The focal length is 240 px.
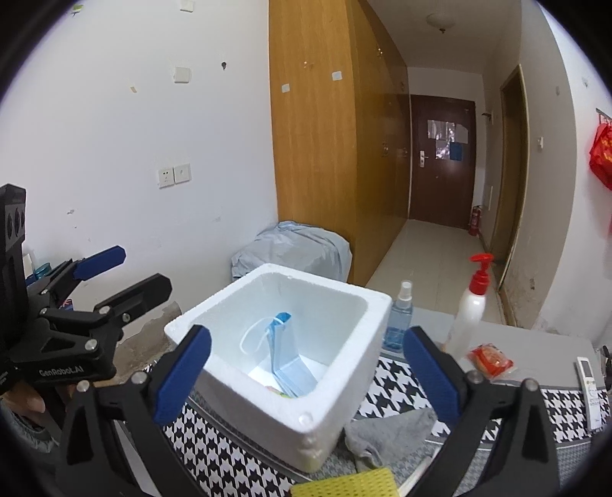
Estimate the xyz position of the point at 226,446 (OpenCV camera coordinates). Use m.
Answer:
(-0.103, 0.241, 0.218)

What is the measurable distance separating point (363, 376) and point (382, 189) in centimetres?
187.7

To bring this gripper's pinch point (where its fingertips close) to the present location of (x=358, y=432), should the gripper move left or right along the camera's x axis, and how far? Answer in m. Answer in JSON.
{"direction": "right", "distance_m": 0.063}

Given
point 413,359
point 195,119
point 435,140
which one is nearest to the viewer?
point 413,359

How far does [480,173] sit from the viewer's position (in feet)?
8.53

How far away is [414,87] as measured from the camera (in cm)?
257.5

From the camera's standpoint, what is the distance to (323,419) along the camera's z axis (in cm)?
12.5

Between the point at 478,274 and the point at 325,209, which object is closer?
the point at 478,274

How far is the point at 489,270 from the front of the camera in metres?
1.93

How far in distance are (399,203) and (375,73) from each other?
1711mm

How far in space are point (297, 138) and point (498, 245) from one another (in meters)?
2.40

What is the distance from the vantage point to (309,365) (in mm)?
322

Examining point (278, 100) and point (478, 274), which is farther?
point (278, 100)

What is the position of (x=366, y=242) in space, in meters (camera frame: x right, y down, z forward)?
(0.436, -0.126, 1.666)

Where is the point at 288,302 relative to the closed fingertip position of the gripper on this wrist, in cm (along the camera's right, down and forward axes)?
(-2.5, 2.0, 18.2)

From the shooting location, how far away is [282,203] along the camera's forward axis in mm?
1618

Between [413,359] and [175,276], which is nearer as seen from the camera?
[413,359]

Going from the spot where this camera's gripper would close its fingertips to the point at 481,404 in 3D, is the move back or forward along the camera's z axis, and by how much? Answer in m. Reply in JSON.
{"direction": "back", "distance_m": 0.081}

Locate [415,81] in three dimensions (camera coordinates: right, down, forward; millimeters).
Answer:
(1681, -2746, 2508)

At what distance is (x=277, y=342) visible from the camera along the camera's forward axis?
289mm

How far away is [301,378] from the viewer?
29.5 centimetres

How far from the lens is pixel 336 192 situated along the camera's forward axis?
1370 millimetres

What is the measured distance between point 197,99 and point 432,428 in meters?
1.42

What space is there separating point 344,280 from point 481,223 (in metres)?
2.72

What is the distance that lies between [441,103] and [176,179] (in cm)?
362.0

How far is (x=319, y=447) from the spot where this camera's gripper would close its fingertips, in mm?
117

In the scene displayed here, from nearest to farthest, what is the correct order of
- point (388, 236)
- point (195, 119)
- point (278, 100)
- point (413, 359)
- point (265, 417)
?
point (413, 359) → point (265, 417) → point (195, 119) → point (278, 100) → point (388, 236)
